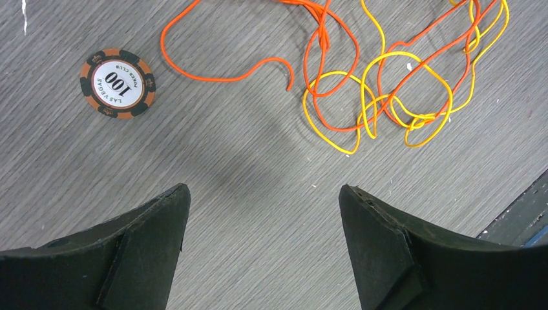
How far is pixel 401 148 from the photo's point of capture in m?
0.227

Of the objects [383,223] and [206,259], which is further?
[206,259]

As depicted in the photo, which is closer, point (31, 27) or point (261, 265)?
point (31, 27)

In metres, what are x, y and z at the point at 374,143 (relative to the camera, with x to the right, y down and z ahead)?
(0.079, -0.010, 0.219)

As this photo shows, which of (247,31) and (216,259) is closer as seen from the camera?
(247,31)

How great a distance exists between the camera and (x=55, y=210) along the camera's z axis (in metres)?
0.176

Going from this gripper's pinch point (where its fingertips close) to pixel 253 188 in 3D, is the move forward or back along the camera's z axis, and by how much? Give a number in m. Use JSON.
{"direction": "forward", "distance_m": 0.056}

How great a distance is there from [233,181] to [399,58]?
0.496 ft

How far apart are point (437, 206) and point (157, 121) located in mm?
246

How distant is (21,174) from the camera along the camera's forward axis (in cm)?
16.5

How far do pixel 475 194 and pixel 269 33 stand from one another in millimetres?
240

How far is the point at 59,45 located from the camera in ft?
0.501

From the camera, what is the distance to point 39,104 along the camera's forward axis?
0.519ft

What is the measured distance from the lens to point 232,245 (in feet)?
0.701

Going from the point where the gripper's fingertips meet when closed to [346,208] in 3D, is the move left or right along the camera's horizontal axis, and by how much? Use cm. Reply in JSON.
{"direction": "right", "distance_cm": 3.8}

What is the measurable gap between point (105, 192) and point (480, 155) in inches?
12.00

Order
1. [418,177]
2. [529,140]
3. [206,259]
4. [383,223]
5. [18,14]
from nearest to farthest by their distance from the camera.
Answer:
[383,223]
[18,14]
[206,259]
[418,177]
[529,140]

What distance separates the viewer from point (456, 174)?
0.817 feet

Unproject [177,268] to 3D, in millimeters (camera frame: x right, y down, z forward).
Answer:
(-72, 84, 207)

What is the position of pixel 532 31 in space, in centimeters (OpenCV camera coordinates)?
(21.1, -10.1, 22.7)

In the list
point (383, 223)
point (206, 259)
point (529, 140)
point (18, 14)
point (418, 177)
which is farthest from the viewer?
point (529, 140)

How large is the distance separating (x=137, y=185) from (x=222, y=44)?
4.21 inches

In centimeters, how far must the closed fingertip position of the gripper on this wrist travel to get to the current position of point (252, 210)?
6.6

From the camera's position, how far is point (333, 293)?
0.828 feet

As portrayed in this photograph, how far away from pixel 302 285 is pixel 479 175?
192 millimetres

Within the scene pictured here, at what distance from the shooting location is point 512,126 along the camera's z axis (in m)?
0.249

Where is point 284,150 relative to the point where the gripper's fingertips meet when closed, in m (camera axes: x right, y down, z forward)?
(0.010, -0.022, 0.053)
